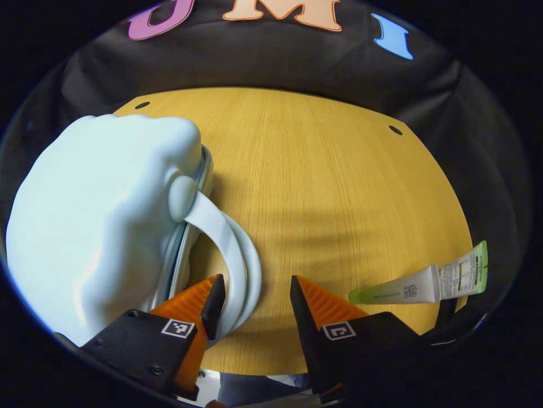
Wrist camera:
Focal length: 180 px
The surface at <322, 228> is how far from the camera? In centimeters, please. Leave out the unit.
23
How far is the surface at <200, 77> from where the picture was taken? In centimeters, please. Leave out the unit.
43
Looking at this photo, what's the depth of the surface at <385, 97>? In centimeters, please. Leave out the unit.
45
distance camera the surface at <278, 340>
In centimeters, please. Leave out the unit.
14
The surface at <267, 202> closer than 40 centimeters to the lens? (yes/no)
Yes.
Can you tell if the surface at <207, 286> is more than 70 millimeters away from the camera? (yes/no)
Yes.
